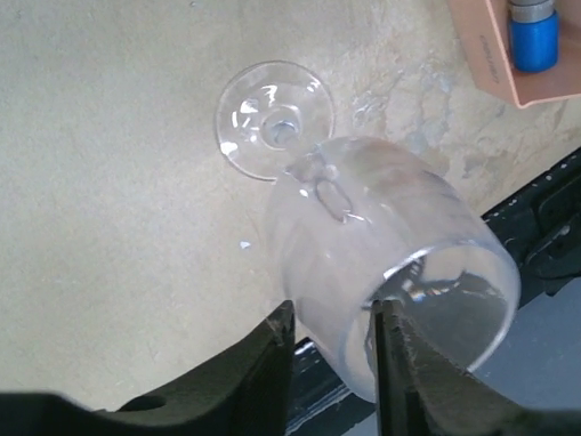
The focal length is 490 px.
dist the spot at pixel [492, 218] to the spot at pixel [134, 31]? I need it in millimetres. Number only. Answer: 269
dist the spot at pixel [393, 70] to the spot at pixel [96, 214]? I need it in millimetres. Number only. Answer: 184
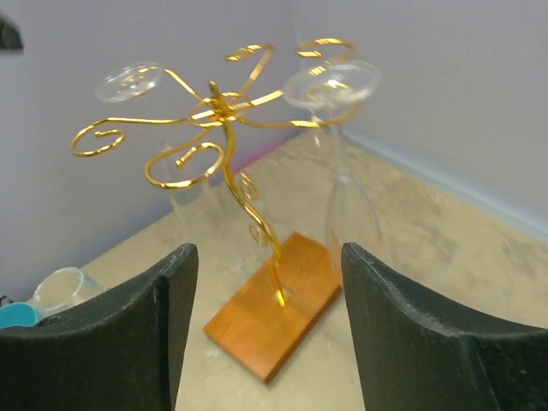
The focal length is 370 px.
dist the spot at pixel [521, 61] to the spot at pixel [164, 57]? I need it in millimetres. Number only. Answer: 531
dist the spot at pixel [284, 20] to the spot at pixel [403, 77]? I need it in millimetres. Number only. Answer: 279
